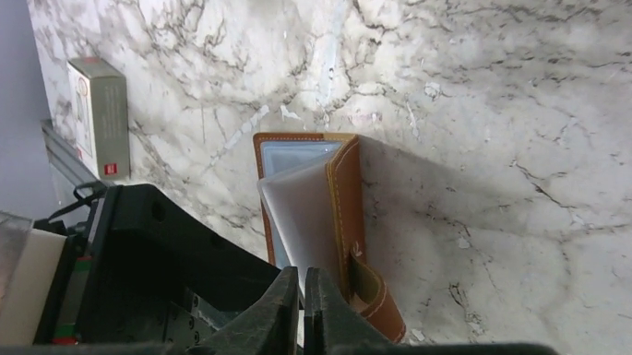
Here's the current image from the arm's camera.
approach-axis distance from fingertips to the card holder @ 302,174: 2.1 inches
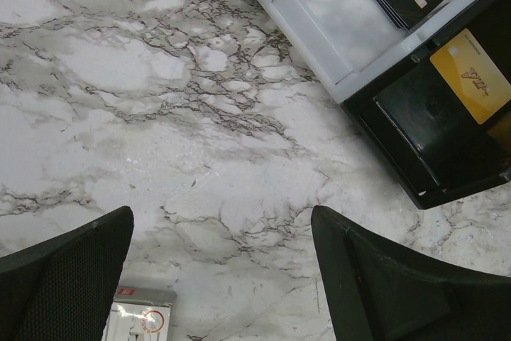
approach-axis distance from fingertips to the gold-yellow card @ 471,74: 7.5 inches
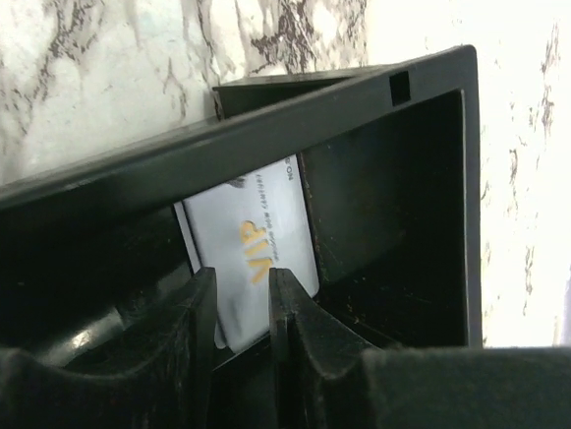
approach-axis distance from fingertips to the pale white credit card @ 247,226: 1.0 inches
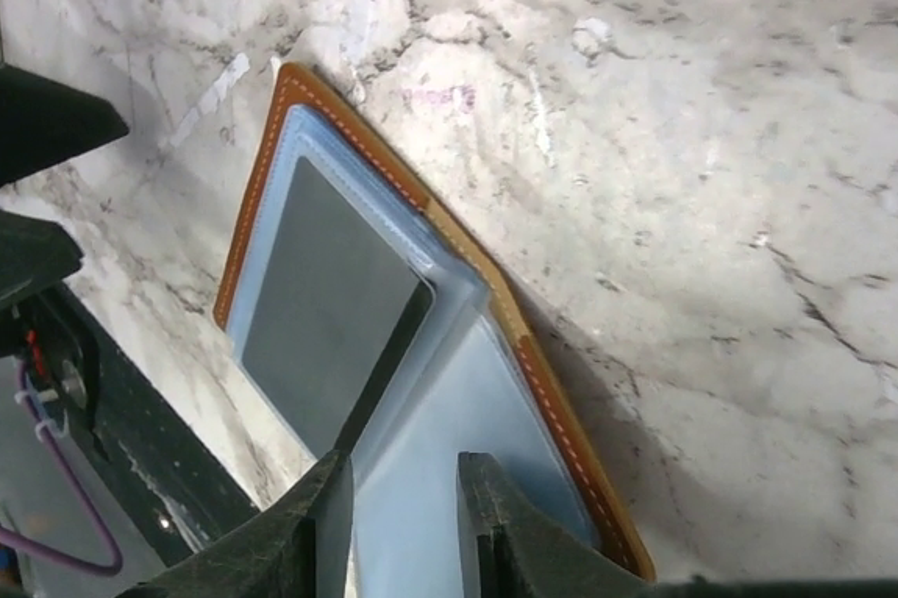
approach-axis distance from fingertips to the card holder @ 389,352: 1.4 inches
